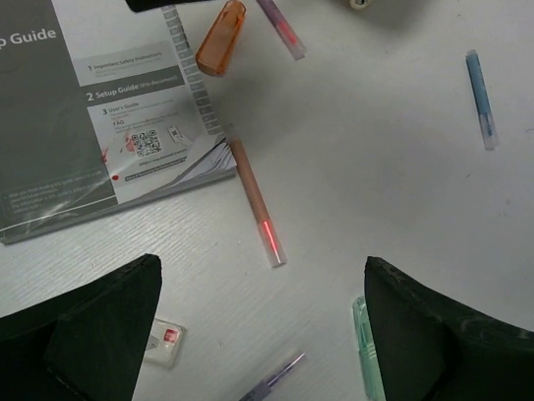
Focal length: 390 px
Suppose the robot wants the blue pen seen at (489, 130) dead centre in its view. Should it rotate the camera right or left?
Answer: right
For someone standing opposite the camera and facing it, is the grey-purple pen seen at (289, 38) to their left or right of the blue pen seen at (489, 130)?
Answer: right
